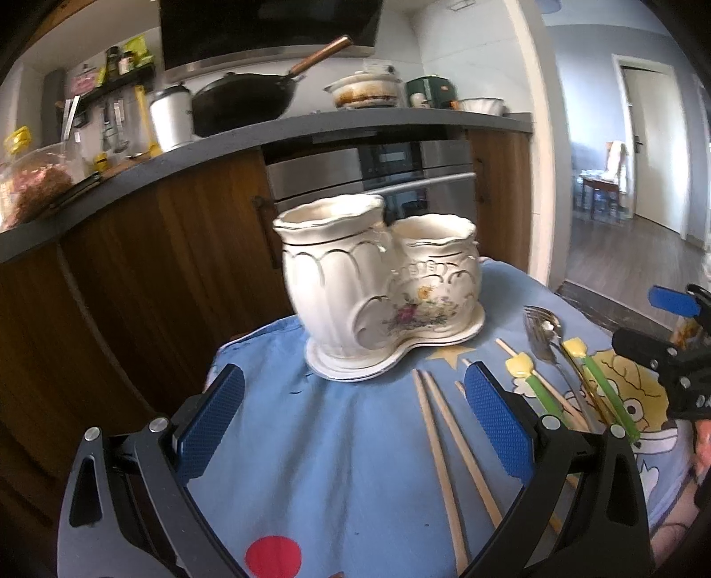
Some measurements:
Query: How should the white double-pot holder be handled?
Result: Grip it gently and keep it upright, since it looks like glazed ceramic and could chip or break.
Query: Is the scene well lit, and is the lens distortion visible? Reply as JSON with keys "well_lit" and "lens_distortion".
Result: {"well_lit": true, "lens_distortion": true}
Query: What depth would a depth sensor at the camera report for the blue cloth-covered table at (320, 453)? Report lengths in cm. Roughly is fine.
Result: 18 centimetres
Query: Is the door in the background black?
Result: No, it's white.
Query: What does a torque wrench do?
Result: It lets you tighten a bolt or nut to a specific torque.
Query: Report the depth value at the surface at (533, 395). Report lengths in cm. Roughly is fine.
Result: 18 centimetres
